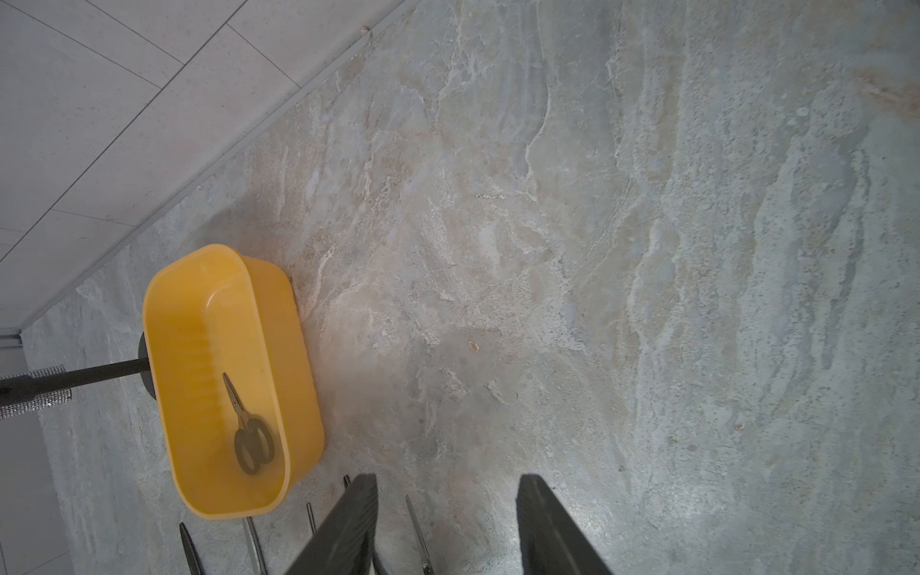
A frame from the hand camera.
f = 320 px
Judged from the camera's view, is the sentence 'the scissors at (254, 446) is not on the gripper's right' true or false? true
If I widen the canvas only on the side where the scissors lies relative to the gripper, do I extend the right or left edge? left
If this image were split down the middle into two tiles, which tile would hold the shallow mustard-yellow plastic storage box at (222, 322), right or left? left
